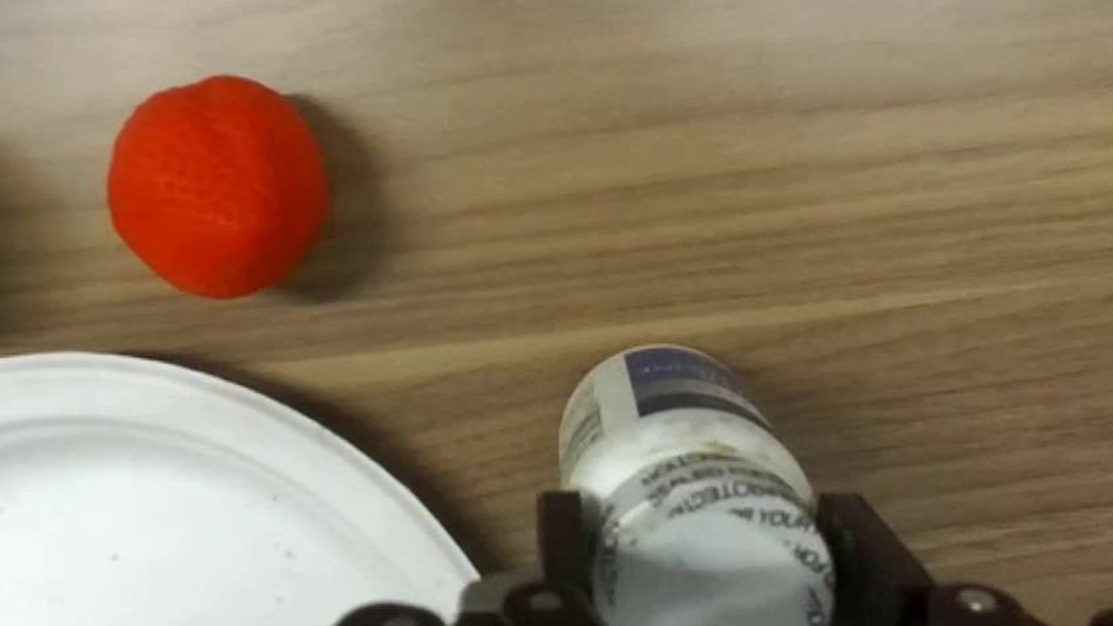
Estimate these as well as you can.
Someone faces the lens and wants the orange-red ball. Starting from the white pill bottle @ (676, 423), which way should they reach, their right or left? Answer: right
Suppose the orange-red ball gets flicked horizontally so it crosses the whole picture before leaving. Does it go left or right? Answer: right
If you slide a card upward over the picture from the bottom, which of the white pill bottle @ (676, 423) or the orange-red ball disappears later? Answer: the orange-red ball
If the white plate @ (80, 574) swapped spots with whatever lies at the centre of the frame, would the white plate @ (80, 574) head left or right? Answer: right
